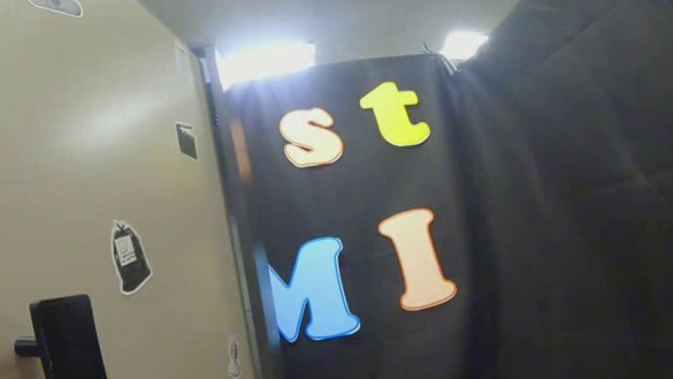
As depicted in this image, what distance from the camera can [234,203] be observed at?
0.439 m

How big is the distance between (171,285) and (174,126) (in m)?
0.190

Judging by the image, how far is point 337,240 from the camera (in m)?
1.033

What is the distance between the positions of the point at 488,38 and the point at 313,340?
46.42 inches

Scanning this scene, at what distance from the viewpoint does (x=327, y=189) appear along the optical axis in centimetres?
112.0

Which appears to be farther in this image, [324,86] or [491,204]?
[324,86]

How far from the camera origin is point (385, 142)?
1219 millimetres

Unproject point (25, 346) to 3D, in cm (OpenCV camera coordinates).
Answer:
(-12.5, 7.0, 9.8)

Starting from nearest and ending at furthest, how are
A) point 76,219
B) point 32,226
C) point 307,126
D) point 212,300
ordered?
point 32,226 < point 76,219 < point 212,300 < point 307,126

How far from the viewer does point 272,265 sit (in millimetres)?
969

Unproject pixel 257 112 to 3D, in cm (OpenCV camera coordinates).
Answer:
(-26.8, -31.9, 128.2)

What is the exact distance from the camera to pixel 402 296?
96.2cm

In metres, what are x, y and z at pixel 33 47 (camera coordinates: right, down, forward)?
(-0.171, -0.115, 0.157)

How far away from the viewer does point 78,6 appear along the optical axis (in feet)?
0.706

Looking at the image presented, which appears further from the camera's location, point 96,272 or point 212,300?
point 212,300

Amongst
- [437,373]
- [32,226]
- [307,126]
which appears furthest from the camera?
[307,126]

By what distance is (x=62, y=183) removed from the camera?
0.164 meters

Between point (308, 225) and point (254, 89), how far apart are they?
662mm

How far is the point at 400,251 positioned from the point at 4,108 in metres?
0.994

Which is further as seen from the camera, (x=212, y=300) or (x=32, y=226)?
(x=212, y=300)

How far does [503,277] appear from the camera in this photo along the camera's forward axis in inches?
37.65

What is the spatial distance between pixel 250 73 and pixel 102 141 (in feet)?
4.245

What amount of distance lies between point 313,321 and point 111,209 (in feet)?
2.607
